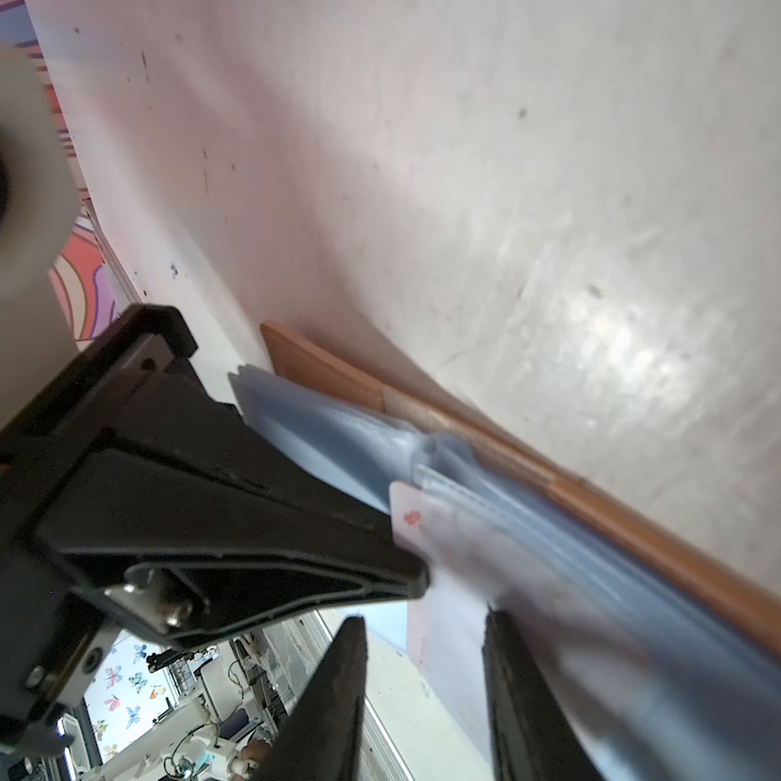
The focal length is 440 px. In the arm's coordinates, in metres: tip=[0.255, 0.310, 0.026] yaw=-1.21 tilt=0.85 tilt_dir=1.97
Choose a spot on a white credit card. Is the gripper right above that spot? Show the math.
White credit card: at (422, 535)
Going straight down, the gripper lands at: (469, 607)
Error right in the picture ≈ -0.013 m
Error up in the picture ≈ 0.013 m
Picture right, in the arm's axes = (cos(yaw), sin(yaw)) = (cos(-1.21), sin(-1.21)) = (0.353, -0.936)
Picture up, in the arm's axes = (-sin(yaw), cos(yaw)) = (0.936, 0.353)
Move = error right × picture right + error up × picture up = -0.013 × (0.353, -0.936) + 0.013 × (0.936, 0.353) = (0.008, 0.017) m
New position = tip + move = (0.255, 0.310) + (0.008, 0.017) = (0.263, 0.327) m
Distance to move = √(0.008² + 0.017²) = 0.019 m
Lined up (within 0.02 m)? 0.019 < 0.02, so yes
